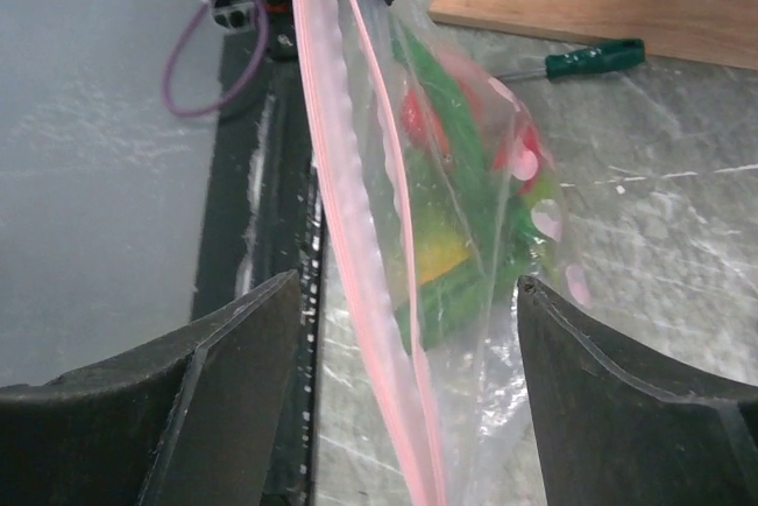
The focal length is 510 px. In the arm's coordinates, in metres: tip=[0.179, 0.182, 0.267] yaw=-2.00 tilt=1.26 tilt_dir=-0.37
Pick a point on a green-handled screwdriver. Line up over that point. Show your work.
Green-handled screwdriver: at (613, 56)
Going straight down, the gripper lands at: (480, 375)
Error right in the image ~ 0.128 m
Error up in the image ~ 0.265 m
Image right, in the arm's axes = (cos(yaw), sin(yaw)) = (cos(-2.00), sin(-2.00)) = (-0.416, -0.909)
Image up, in the arm's axes = (-sin(yaw), cos(yaw)) = (0.909, -0.416)
Move = error right * image right + error up * image up = 0.128 * (-0.416, -0.909) + 0.265 * (0.909, -0.416) = (0.188, -0.227) m
New position = tip + move = (0.179, 0.182) + (0.188, -0.227) = (0.367, -0.045) m
Length of the move = sqrt(0.188**2 + (-0.227)**2) = 0.295 m
Already lined up (within 0.02 m)? 0.295 >= 0.02, so no
